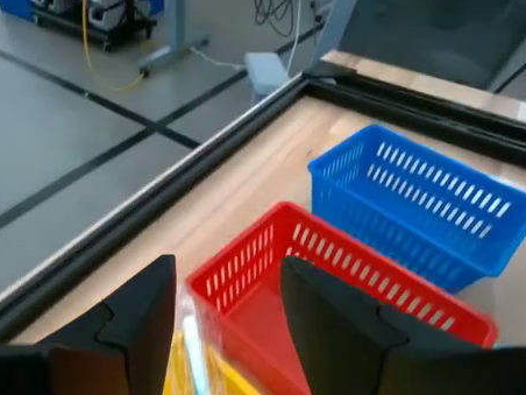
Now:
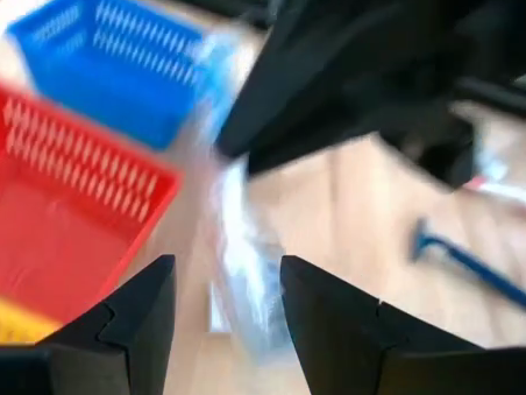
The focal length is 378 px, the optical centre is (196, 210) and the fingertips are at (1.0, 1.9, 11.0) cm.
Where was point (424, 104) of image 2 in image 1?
out of view
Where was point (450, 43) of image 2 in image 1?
out of view
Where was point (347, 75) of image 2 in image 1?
out of view
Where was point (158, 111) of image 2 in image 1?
[445, 253]
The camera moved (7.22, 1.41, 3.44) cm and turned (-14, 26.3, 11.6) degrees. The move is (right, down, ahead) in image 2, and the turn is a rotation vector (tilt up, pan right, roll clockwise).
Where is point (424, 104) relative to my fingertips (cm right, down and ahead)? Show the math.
In image 1: out of view, so can't triangulate
Depth by eye ≈ 13.6 cm
Right of the camera = (x − centre x) × depth ÷ focal length = (424 − 196) × 13.6 ÷ 378 = 8.2 cm
Down from the camera = (y − centre y) × depth ÷ focal length = (104 − 210) × 13.6 ÷ 378 = -3.8 cm
Offset = (right, down, depth) − fingertips = (8.2, -3.8, 13.6) − (1.0, 1.9, 11.0) = (7.2, -5.7, 2.6) cm
If I closed now, would that point be between the fingertips? no
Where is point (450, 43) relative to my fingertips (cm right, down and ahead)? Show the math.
In image 1: out of view, so can't triangulate
Depth by eye ≈ 12.5 cm
Right of the camera = (x − centre x) × depth ÷ focal length = (450 − 196) × 12.5 ÷ 378 = 8.4 cm
Down from the camera = (y − centre y) × depth ÷ focal length = (43 − 210) × 12.5 ÷ 378 = -5.5 cm
Offset = (right, down, depth) − fingertips = (8.4, -5.5, 12.5) − (1.0, 1.9, 11.0) = (7.4, -7.4, 1.5) cm
If I closed now, would that point be between the fingertips? no
